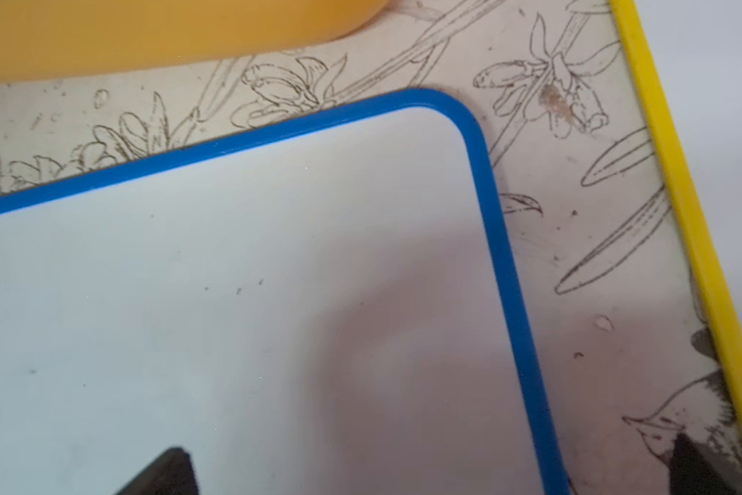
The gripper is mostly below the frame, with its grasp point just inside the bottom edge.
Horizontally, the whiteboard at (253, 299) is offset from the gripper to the left.
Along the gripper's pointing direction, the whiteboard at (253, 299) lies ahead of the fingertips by 5.3cm.
